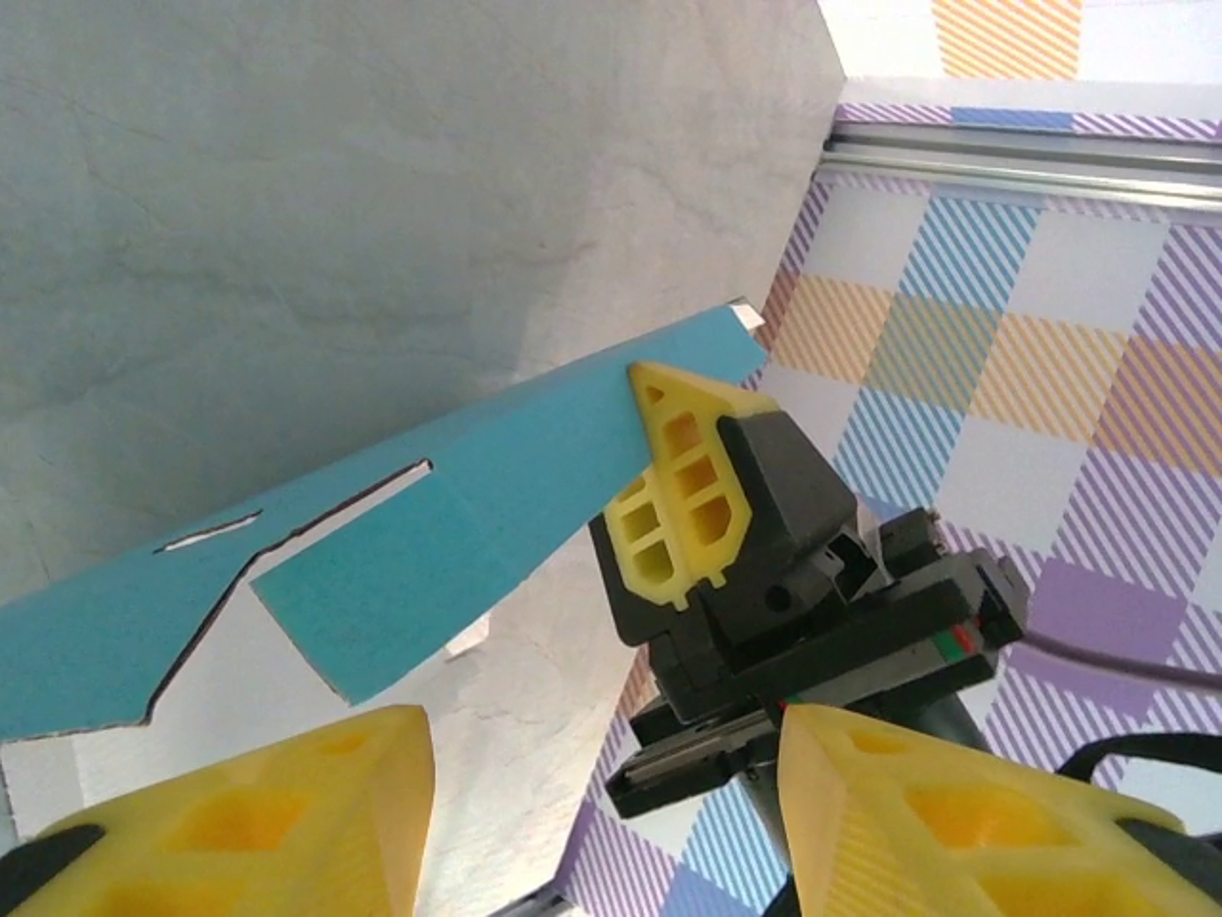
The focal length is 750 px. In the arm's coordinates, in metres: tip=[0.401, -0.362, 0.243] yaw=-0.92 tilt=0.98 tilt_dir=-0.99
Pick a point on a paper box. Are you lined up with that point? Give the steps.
Paper box: at (442, 518)
Spot straight below the gripper: (391, 627)
Offset right in the picture ≈ 0.018 m
Offset up in the picture ≈ 0.007 m
Picture right, in the arm's axes = (cos(yaw), sin(yaw)) = (cos(-0.92), sin(-0.92)) = (0.606, -0.796)
Picture up, in the arm's axes = (-sin(yaw), cos(yaw)) = (0.796, 0.606)
Move = offset right × picture right + offset up × picture up = 0.018 × (0.606, -0.796) + 0.007 × (0.796, 0.606) = (0.016, -0.010) m
Goal = tip + move = (0.401, -0.362) + (0.016, -0.010) = (0.417, -0.372) m
Distance to move = √(0.016² + (-0.010)²) = 0.019 m
Lined up (within 0.02 m)? 0.019 < 0.02, so yes
